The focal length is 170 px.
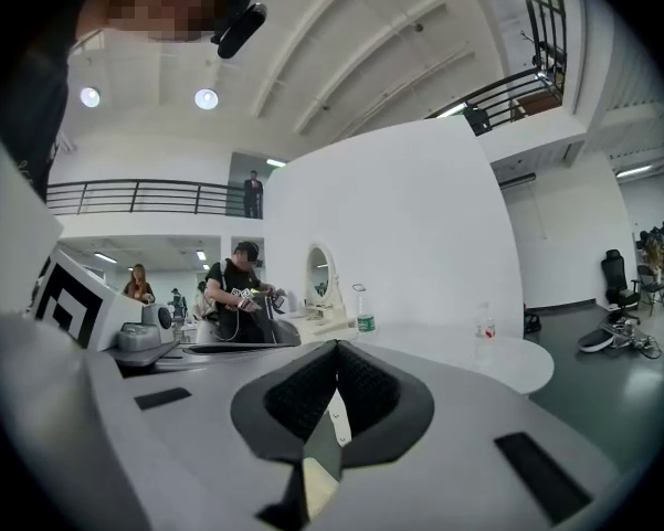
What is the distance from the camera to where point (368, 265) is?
1279 millimetres

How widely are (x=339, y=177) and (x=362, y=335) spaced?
136.5cm

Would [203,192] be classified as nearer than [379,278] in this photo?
No

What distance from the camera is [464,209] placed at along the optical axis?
0.732m

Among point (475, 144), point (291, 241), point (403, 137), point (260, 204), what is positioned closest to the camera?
point (475, 144)

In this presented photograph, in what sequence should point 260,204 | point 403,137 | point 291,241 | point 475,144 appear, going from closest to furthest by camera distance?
1. point 475,144
2. point 403,137
3. point 291,241
4. point 260,204

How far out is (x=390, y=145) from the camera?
102.7cm

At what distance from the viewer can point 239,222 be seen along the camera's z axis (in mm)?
3159

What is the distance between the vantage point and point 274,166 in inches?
150.86

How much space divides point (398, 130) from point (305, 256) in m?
1.567

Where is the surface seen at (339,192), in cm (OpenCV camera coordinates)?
(6.8, -68.2, 147.5)

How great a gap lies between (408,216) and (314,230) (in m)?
1.082

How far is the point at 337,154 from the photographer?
57.97 inches

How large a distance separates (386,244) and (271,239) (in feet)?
7.257

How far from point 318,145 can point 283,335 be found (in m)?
5.072

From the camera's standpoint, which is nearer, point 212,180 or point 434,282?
point 434,282

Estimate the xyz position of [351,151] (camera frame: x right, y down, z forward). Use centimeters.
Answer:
(17.2, -103.4, 132.3)

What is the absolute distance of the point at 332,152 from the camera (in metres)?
1.531

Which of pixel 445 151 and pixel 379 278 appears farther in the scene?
pixel 379 278

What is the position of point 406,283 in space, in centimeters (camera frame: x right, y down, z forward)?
(48.8, 12.0, 104.0)

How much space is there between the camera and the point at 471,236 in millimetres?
720

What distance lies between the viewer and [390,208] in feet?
3.574

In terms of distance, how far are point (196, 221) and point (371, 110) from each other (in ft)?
15.535
